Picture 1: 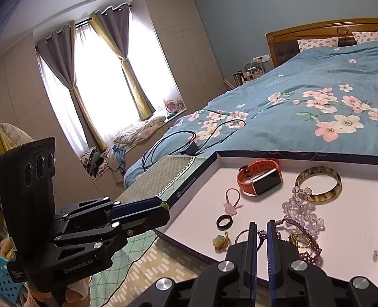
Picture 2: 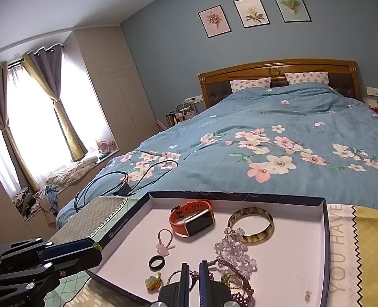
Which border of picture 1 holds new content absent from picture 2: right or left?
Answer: left
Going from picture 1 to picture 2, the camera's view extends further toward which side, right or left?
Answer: right
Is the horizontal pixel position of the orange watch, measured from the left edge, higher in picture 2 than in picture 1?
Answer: no
